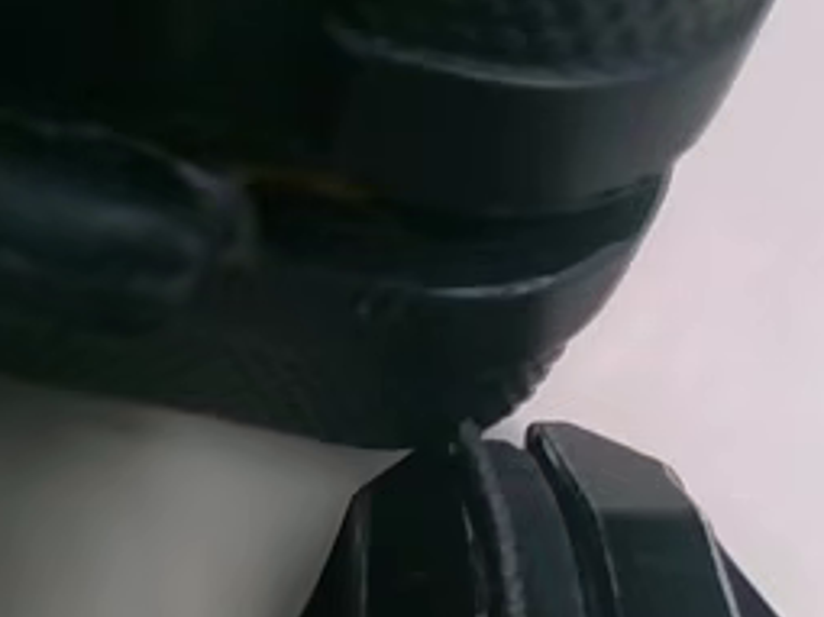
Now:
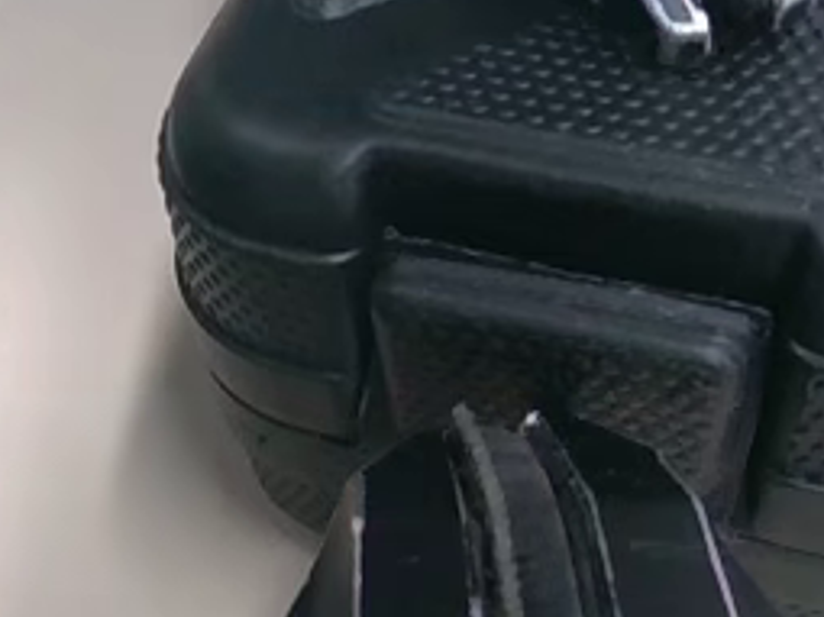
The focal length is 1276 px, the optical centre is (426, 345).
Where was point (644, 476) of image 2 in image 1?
on the gripper
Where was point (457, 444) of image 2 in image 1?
on the gripper
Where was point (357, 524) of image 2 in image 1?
on the gripper
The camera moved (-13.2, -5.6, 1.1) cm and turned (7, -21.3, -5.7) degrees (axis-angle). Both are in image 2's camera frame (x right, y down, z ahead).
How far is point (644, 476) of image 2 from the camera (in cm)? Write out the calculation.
Same point in image 1: it moves with the camera, so can't triangulate
Depth ≈ 7.6 cm
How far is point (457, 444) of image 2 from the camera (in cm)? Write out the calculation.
Same point in image 1: it moves with the camera, so can't triangulate
Depth ≈ 7.8 cm
